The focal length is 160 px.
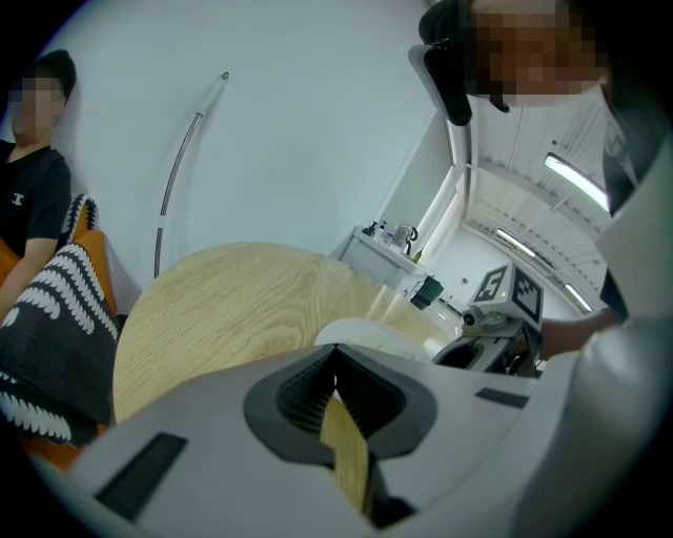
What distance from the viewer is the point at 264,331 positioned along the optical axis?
0.25 meters

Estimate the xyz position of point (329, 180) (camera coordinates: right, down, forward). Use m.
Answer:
(-0.037, -0.475, 0.767)

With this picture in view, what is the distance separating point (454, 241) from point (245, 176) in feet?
16.05

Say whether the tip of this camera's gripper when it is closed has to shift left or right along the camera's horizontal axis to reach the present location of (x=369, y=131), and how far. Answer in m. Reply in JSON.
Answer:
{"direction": "right", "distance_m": 0.175}

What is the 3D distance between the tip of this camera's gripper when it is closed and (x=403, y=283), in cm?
89.1

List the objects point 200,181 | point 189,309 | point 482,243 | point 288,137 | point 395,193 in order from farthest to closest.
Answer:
1. point 482,243
2. point 395,193
3. point 288,137
4. point 200,181
5. point 189,309

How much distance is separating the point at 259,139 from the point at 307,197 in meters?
0.34

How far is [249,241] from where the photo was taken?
697 mm

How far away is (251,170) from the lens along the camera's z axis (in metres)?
0.53

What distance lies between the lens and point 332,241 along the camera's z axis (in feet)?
3.44

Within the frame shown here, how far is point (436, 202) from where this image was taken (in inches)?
77.65

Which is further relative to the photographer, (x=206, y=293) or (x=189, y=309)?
(x=206, y=293)

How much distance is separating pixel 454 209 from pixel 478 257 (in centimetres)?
193.7

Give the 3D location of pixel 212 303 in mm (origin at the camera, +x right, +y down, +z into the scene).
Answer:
(-223, 59, 243)

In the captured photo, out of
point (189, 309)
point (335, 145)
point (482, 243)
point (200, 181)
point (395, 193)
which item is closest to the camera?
point (189, 309)

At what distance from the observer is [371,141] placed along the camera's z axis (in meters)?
0.76

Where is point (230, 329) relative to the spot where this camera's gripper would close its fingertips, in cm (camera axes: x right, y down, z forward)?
(-17.8, 4.1, 11.0)

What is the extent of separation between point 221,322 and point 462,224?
16.728 ft

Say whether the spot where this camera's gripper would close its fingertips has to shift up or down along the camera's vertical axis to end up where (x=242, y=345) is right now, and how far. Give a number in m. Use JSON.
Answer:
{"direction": "down", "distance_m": 0.060}

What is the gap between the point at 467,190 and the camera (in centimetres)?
237.1

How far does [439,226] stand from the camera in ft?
8.53

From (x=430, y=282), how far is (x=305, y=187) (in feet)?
4.99

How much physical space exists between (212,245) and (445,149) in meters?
2.39

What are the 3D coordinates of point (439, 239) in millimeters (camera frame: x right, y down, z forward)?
(2167, -674, 3010)

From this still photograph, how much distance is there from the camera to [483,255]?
3.40 m

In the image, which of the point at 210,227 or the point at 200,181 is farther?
the point at 210,227

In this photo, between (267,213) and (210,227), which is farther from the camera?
(267,213)
